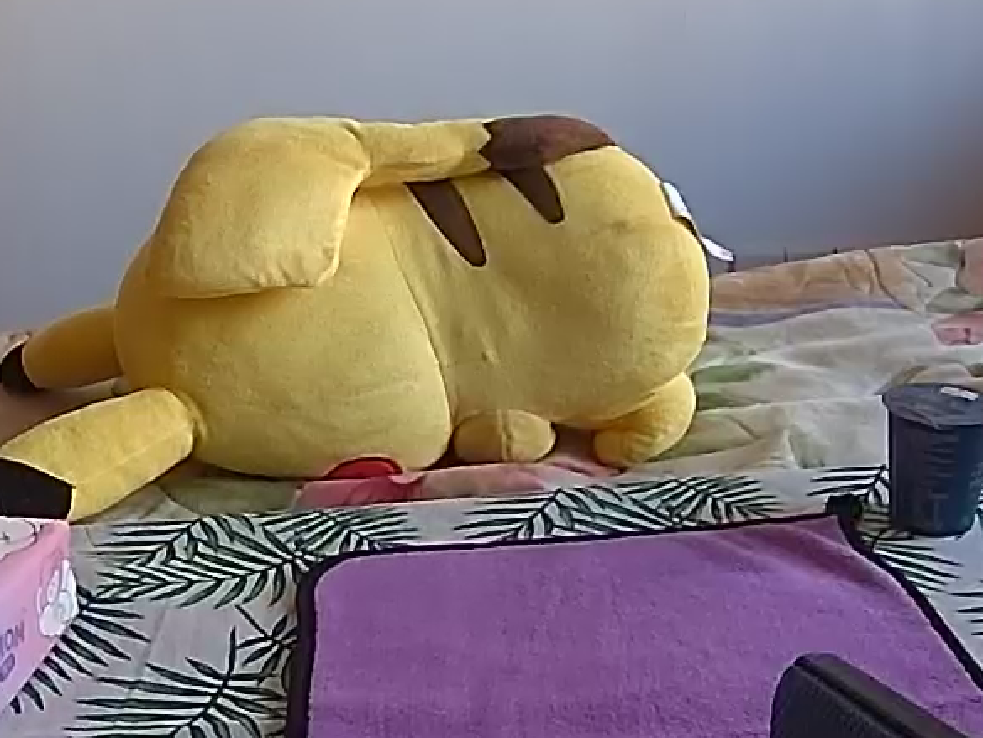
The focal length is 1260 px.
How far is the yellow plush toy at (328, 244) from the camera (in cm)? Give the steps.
Actual size ≈ 21.5 cm
Opposite edges: (316, 119), (349, 461)
Apparent size = √((349 − 316)² + (461 − 119)²) = 344 px
Depth = focal length × actual size ÷ apparent size = 1260 × 21.5 ÷ 344 = 78.8 cm
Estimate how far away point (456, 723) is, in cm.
47.5
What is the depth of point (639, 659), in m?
0.512
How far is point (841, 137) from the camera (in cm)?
179.3
